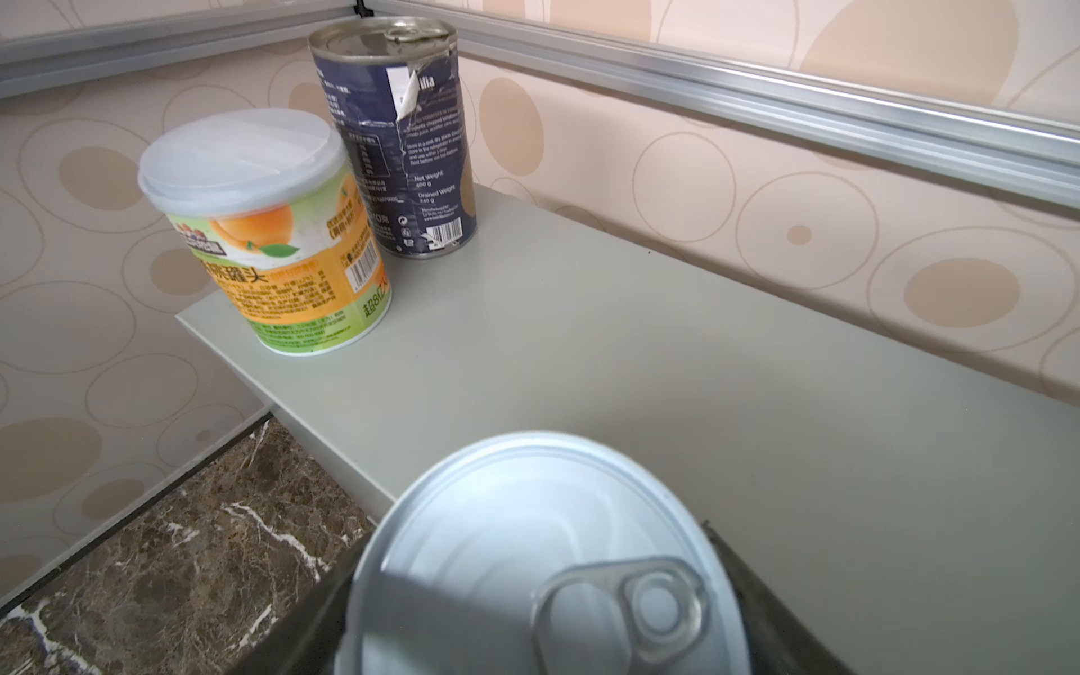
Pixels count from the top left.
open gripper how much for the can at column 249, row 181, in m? 0.074
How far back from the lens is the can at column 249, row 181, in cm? 13.9
